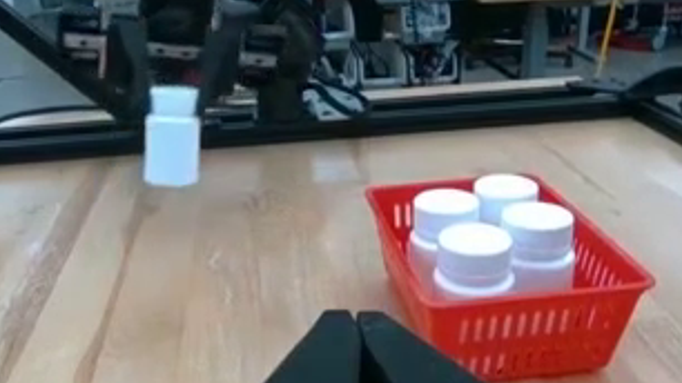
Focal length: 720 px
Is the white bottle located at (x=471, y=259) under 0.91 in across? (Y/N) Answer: N.
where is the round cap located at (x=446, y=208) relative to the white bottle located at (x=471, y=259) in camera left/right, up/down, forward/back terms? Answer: Left: 0.1 in, then up: 1.0 in, then forward: 1.8 in.
